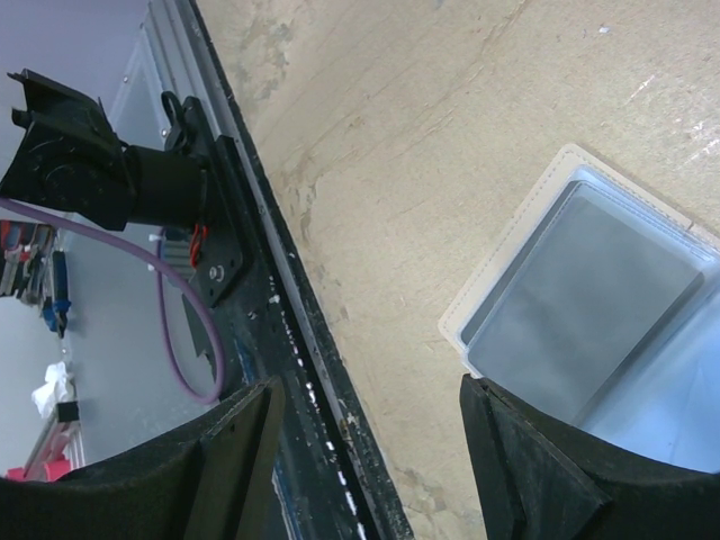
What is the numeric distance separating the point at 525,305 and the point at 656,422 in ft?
0.218

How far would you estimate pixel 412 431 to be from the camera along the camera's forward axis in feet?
0.841

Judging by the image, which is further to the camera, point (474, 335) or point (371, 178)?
point (371, 178)

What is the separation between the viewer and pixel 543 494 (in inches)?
2.90

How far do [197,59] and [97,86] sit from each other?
0.789 ft

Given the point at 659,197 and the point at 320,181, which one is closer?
the point at 659,197

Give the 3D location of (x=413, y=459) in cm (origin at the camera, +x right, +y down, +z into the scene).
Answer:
(2.8, 10.0, 25.5)

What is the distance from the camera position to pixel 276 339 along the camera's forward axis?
349 mm

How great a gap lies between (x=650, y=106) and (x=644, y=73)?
1.3cm

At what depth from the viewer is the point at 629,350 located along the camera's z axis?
17.4cm

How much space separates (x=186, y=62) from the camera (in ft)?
1.611

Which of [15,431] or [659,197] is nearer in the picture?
[659,197]

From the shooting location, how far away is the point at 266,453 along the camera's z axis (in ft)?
0.392

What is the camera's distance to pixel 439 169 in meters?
0.250

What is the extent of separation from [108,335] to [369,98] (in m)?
0.494

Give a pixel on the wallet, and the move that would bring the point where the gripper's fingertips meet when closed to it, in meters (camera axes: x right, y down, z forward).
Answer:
(514,243), offset (0.065, -0.040, 0.068)

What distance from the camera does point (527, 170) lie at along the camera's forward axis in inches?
8.38

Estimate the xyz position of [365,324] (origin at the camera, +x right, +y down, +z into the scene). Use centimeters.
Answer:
(0.3, 3.2, 28.6)
